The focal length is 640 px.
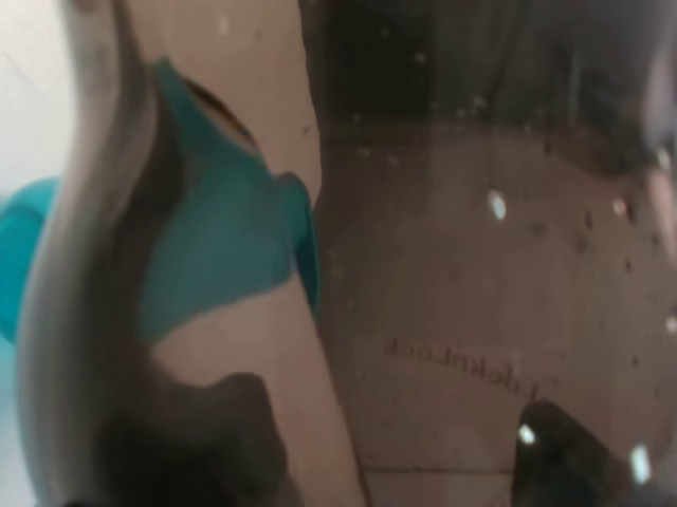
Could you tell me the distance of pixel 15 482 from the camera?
0.787ft

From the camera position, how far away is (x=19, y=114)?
0.231m

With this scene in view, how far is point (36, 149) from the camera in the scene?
0.238 m

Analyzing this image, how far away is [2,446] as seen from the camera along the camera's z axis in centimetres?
23.6

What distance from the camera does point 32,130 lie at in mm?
236

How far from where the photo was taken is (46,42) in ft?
0.784
